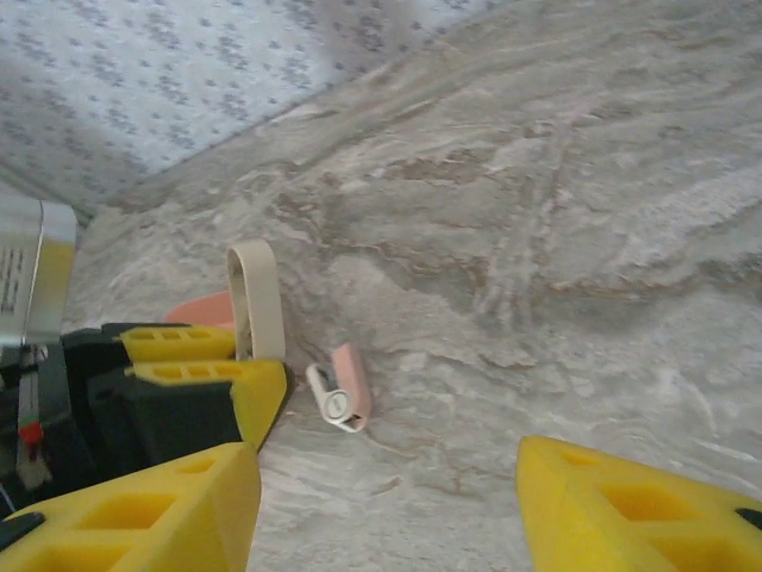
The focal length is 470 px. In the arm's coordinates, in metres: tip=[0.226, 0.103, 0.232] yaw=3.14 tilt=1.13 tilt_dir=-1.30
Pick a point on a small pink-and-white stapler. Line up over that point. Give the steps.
Small pink-and-white stapler: pixel (339, 387)
Where the gripper would land: (590, 551)
Offset right in the image: about -0.150 m
Offset up in the image: about 0.118 m
Image right, in the arm's axes = (cos(yaw), sin(yaw)) = (cos(3.14), sin(3.14)) = (-1.000, 0.002)
Image up, in the arm's axes = (-sin(yaw), cos(yaw)) = (-0.002, -1.000)
Move = offset right * image right + offset up * image up = -0.150 * (-1.000, 0.002) + 0.118 * (-0.002, -1.000) = (0.150, -0.118) m
Target = tip + move = (0.226, 0.103) + (0.150, -0.118) = (0.376, -0.015) m
Distance to move = sqrt(0.150^2 + (-0.118)^2) = 0.191 m
Lined up to begin with (within 0.02 m)? 0.191 >= 0.02, so no
